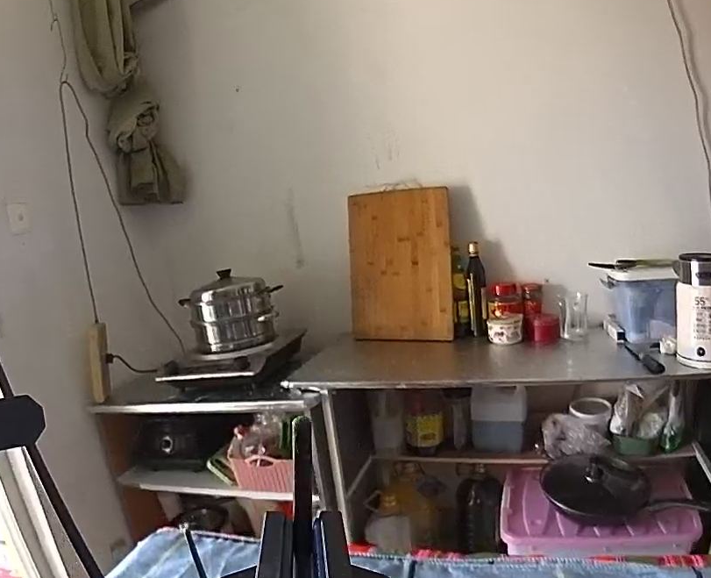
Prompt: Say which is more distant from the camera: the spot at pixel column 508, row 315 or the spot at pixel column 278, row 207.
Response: the spot at pixel column 278, row 207

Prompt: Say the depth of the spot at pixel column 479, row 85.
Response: 1.48m

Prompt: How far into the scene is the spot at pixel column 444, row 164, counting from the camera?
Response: 1.54m

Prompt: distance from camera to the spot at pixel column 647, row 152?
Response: 1.36m

